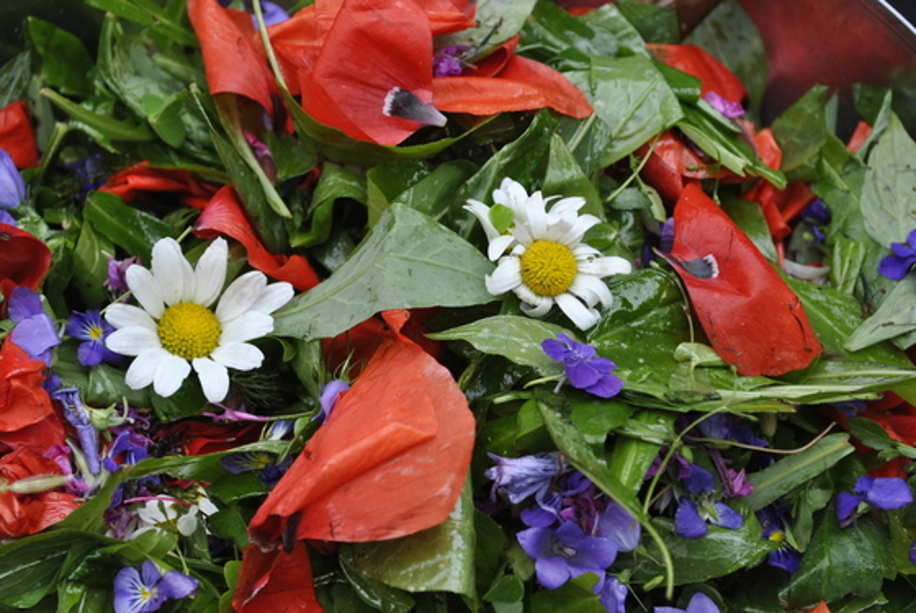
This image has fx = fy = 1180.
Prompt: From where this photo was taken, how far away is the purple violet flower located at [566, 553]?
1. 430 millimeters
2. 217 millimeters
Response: 2

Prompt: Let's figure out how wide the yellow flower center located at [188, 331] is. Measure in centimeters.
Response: 1.2 centimeters

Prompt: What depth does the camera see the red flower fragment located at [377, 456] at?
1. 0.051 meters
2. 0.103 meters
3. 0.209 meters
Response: 3

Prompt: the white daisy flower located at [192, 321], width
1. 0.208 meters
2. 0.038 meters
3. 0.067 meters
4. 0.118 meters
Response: 2

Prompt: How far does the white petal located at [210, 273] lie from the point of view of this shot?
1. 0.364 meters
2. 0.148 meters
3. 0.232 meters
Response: 3

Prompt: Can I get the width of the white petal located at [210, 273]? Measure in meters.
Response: 0.006 meters

